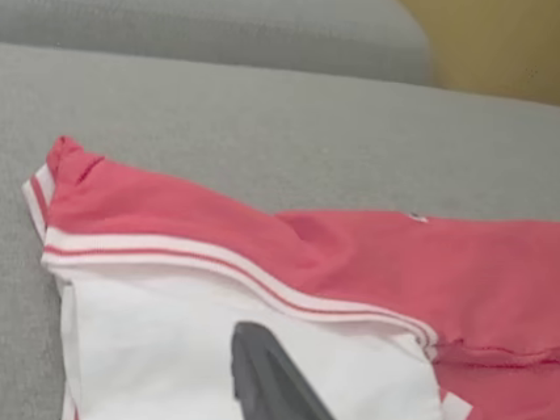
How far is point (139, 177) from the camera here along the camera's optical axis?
26.7 centimetres

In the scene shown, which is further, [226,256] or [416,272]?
[416,272]

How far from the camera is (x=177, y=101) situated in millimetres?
394

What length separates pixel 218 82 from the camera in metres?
0.45

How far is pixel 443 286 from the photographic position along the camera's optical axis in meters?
0.30

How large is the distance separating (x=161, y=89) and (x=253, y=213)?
155mm

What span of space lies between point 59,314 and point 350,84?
34.6cm

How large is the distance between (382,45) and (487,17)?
142mm

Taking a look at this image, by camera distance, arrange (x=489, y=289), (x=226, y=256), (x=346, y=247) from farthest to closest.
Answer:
(x=489, y=289) → (x=346, y=247) → (x=226, y=256)

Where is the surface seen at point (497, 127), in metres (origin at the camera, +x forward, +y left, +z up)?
(0.538, -0.154, 0.058)

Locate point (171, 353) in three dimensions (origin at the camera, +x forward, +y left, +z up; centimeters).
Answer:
(21.0, 3.5, -4.8)

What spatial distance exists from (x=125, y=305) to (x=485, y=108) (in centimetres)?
44.1

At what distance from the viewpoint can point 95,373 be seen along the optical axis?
0.642 ft

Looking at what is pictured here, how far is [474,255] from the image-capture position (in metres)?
0.34

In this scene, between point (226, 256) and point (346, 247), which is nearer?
point (226, 256)

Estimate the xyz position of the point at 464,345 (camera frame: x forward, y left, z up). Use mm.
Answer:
(284, -73, -56)

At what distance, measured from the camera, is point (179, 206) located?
10.45 inches

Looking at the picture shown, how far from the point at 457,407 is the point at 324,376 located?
0.05 m

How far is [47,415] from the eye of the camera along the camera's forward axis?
0.20 m

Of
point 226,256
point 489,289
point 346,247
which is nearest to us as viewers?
point 226,256

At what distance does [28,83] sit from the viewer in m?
0.35

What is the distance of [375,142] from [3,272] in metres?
0.27

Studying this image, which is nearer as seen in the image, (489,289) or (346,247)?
(346,247)
